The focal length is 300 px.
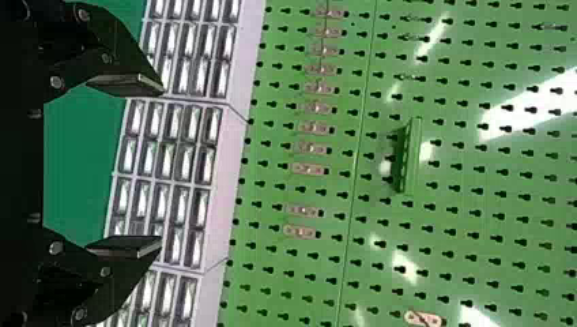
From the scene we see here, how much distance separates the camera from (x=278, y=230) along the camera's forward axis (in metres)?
0.717

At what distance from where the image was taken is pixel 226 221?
0.667 metres

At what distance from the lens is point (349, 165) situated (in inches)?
27.29

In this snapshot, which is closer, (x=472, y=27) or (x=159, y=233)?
(x=159, y=233)

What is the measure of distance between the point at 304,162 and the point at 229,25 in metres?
0.339

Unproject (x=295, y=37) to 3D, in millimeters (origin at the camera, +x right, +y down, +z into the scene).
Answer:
(15, -325, 739)

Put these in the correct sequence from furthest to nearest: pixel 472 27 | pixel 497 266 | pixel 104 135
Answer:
pixel 472 27, pixel 497 266, pixel 104 135

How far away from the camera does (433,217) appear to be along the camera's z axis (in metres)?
0.661

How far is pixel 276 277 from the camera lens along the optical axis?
2.255 feet

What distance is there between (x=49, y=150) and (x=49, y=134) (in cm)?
2.6

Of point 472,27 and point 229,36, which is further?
point 472,27

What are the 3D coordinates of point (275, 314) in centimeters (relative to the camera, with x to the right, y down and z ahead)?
(-3.3, 34.3, 67.9)

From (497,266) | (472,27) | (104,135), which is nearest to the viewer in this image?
(104,135)

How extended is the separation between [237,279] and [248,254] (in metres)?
0.066

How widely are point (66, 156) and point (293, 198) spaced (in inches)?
17.64

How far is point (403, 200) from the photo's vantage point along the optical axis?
0.672m

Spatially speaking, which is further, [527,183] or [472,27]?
[472,27]

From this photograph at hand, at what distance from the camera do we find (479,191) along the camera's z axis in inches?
26.30

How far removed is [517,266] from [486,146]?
275mm

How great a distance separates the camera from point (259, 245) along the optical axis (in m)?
0.699

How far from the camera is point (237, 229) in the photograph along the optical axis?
0.709 m

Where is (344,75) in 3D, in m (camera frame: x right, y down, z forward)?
(0.134, -0.221, 0.715)

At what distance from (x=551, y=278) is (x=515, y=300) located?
9.0 cm
